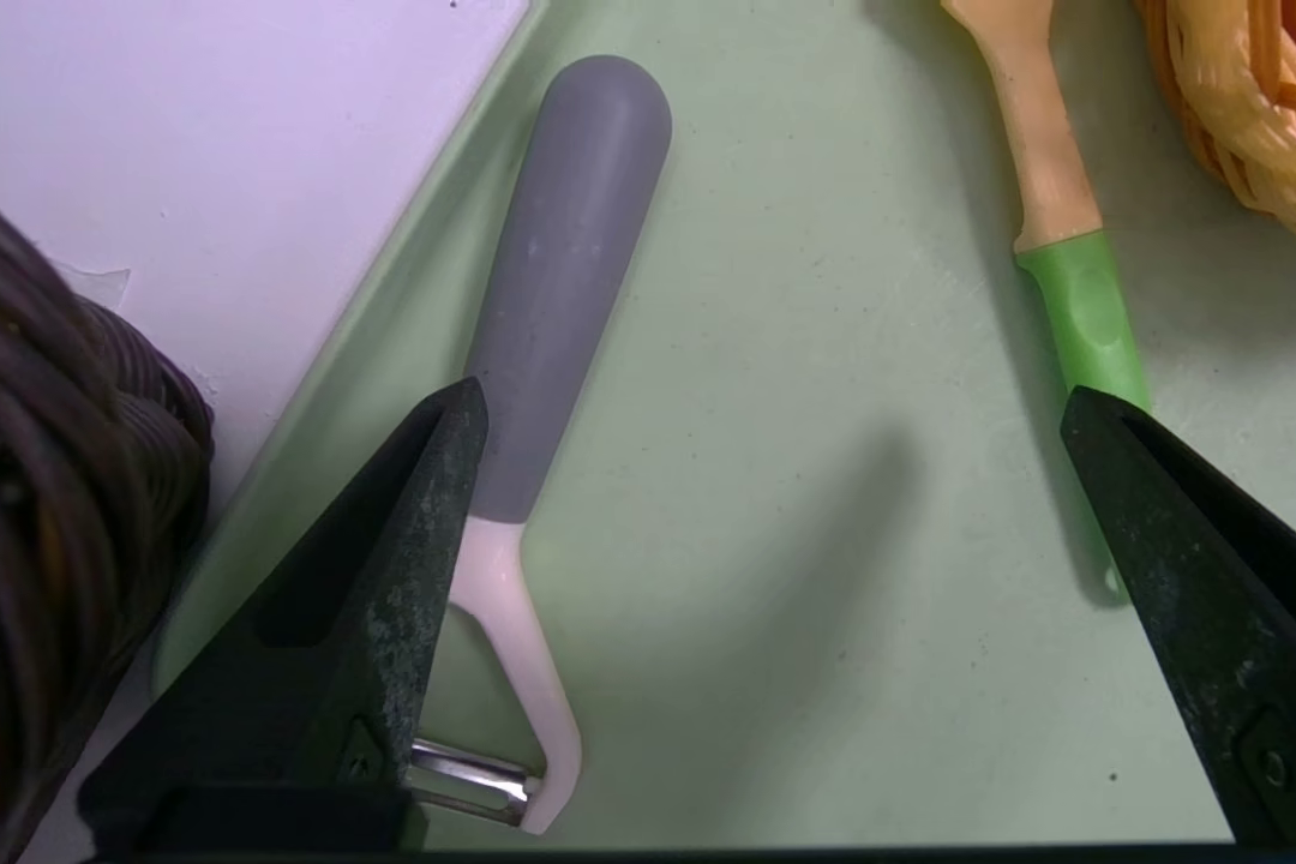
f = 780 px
The grey handle — real length? (Unit: millimetres) 85
50 mm wide hole, the grey handle pass or not
True or false? True
I need to know which is nearer the camera, the grey handle or the dark basket. dark basket
